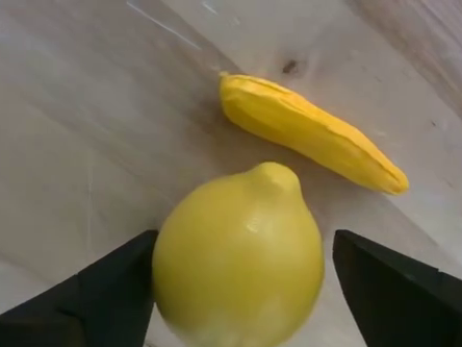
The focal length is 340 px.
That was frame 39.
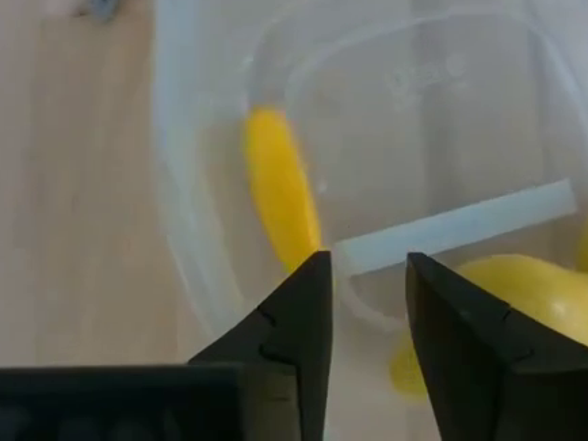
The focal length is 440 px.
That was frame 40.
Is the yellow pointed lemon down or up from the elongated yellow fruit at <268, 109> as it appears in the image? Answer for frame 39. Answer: Down.
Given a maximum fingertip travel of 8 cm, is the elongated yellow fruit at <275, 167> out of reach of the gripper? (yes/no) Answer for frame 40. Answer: No.
